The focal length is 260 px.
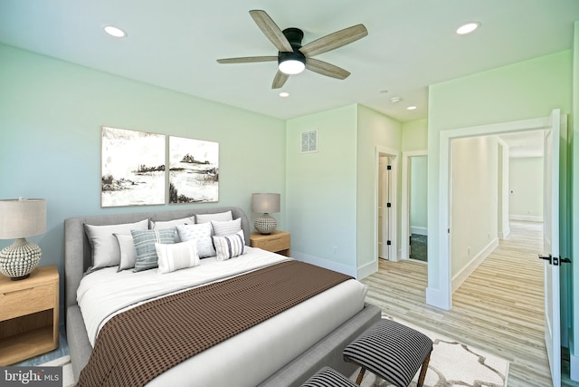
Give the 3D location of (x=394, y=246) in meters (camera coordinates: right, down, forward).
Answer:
(2.09, 1.04, 5.12)

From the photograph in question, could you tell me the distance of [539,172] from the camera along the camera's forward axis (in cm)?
954

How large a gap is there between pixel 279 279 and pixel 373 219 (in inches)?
103

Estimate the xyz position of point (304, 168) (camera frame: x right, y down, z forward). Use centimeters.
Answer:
(28, -47, 479)

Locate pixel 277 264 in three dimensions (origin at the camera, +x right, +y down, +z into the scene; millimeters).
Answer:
(-134, 774, 2838)

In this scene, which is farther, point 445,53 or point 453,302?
point 453,302

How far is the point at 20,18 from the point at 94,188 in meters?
1.59

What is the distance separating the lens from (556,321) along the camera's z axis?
74.4 inches

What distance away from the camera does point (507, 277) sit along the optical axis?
4.19 meters

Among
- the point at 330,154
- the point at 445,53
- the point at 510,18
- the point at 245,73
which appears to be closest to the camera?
the point at 510,18

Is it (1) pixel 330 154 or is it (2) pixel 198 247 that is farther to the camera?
(1) pixel 330 154

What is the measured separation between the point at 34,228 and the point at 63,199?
64 cm

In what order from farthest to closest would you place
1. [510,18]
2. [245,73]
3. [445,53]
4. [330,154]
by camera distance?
[330,154], [245,73], [445,53], [510,18]

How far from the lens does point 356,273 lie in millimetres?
4082

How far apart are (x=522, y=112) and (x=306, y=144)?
9.67ft

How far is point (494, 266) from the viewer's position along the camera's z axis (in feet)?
15.6

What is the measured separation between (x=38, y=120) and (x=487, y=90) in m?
4.75

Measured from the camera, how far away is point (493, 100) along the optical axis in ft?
9.37

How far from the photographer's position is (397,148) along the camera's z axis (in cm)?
506

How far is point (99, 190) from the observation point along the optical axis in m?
2.96

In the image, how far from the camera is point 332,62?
270 centimetres

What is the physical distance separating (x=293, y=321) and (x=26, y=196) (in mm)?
2833

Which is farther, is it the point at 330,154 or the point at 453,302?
the point at 330,154
